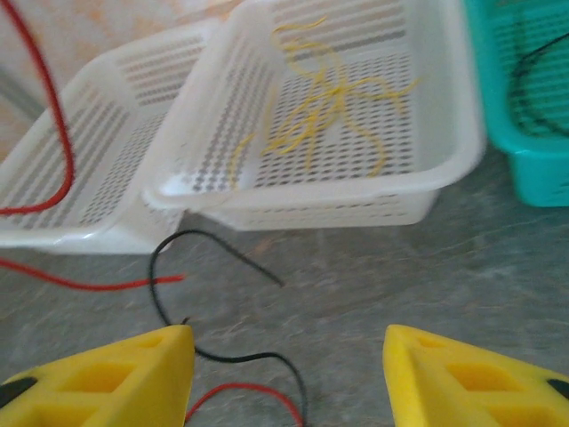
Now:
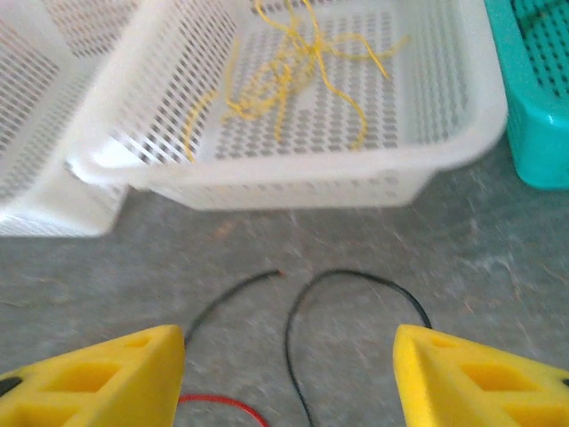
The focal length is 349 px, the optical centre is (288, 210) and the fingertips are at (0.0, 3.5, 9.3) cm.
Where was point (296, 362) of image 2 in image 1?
[320, 358]
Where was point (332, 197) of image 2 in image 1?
[353, 217]
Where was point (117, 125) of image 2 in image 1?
[178, 161]
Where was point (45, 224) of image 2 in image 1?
[120, 244]
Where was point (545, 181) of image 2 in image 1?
[542, 201]
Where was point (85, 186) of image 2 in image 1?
[152, 212]
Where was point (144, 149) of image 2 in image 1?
[197, 181]
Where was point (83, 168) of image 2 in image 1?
[151, 196]
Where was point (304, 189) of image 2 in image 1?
[328, 212]
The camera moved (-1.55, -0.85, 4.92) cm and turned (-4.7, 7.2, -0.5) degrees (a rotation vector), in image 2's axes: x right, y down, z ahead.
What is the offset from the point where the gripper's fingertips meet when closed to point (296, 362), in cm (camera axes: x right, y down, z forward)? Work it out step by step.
Same point in image 1: (320, 358)
Lens distortion: small
With the camera's turn undone = (320, 358) rotated by (4.7, -7.2, 0.5) degrees = (275, 325)
Shift in y = 325 − 362 = -37 px
Pixels from centre = 325 − 210 = 115 px
Depth = (focal length × move down − pixels from centre × move ahead) ÷ shift = (349 × (-0.85) − 115 × 4.92) ÷ (-37) = (-296.65 − 565.8) ÷ (-37) = -862.45 ÷ (-37) = 23.3 cm
Right of the camera = (x − centre x) × depth ÷ focal length = (296 − 288) × 23.3 ÷ 349 = 0.5 cm
Down from the camera = (y − centre y) × depth ÷ focal length = (362 − 210) × 23.3 ÷ 349 = 10.1 cm
From the fingertips = (right, down, depth) − fingertips = (0.5, 10.1, 23.3) − (0.0, 3.5, 9.3) = (0.5, 6.6, 14.0) cm
If I closed now, would that point be between the fingertips? no
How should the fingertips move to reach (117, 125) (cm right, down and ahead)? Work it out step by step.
Same point in image 1: (178, 161)
Lens distortion: small
With the camera's turn undone = (178, 161) rotated by (4.7, -7.2, 0.5) degrees = (126, 127)
Shift in x = 126 − 117 = 9 px, too small to triangulate
Estimated depth ≈ 25.8 cm
Right of the camera = (x − centre x) × depth ÷ focal length = (117 − 288) × 25.8 ÷ 349 = -12.6 cm
Down from the camera = (y − centre y) × depth ÷ focal length = (125 − 210) × 25.8 ÷ 349 = -6.3 cm
From the fingertips = (right, down, depth) − fingertips = (-12.6, -6.3, 25.8) − (0.0, 3.5, 9.3) = (-12.6, -9.8, 16.5) cm
If I closed now, would that point be between the fingertips? no
